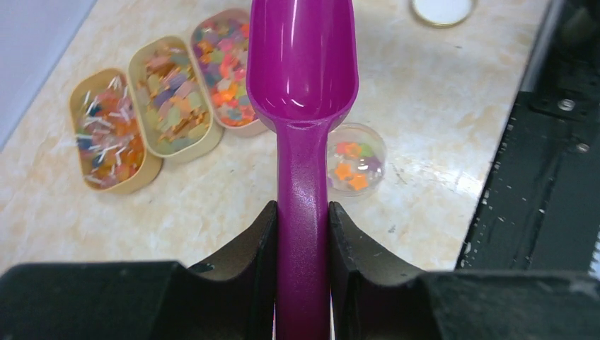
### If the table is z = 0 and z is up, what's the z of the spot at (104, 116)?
3.8 centimetres

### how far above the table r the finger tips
24.0 centimetres

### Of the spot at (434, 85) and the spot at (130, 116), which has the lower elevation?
The spot at (434, 85)

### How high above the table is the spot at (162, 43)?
3.7 centimetres

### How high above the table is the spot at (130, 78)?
4.4 centimetres

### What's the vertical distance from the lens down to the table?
38.7 centimetres

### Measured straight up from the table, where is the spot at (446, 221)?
0.0 centimetres

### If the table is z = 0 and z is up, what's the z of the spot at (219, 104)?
3.1 centimetres

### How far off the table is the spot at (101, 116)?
3.8 centimetres

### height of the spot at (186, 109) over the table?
2.8 centimetres

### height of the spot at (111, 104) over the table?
3.6 centimetres

